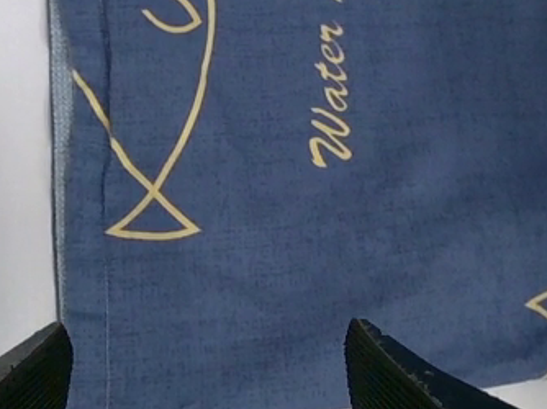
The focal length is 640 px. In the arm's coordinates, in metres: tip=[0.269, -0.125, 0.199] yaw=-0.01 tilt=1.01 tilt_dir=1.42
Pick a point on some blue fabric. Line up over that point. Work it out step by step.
Blue fabric: at (392, 89)
Spot straight below the gripper: (127, 334)
Offset right in the picture ≈ 0.156 m
Offset up in the picture ≈ 0.145 m
Picture right, in the arm's axes = (cos(yaw), sin(yaw)) = (cos(-0.01), sin(-0.01)) = (1.000, -0.010)
Picture up, in the arm's axes = (-sin(yaw), cos(yaw)) = (0.010, 1.000)
Move = offset right · picture right + offset up · picture up = 0.156 · (1.000, -0.010) + 0.145 · (0.010, 1.000) = (0.157, 0.143) m
New position = tip + move = (0.269, -0.125) + (0.157, 0.143) = (0.426, 0.018) m
Length of the move = √(0.157² + 0.143²) = 0.212 m
Already lined up (within 0.02 m)? 0.212 ≥ 0.02, so no
